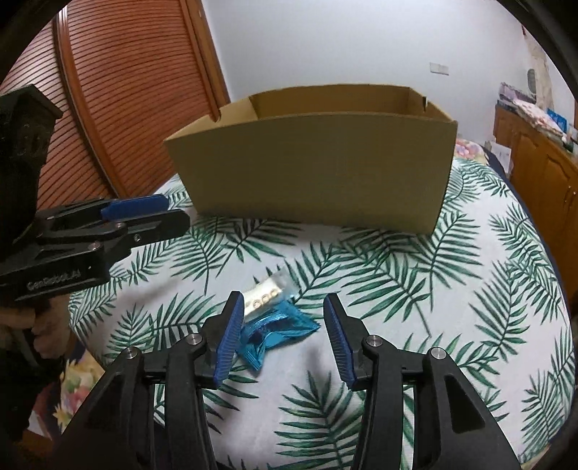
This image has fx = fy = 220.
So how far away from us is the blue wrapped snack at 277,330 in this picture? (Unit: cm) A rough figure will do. 16 centimetres.
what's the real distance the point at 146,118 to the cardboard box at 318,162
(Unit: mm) 871 millimetres.
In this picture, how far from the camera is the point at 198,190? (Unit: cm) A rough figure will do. 27 centimetres.
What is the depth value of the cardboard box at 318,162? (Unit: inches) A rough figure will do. 7 inches.
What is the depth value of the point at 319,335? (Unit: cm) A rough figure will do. 16 centimetres.
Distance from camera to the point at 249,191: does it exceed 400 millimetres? No.
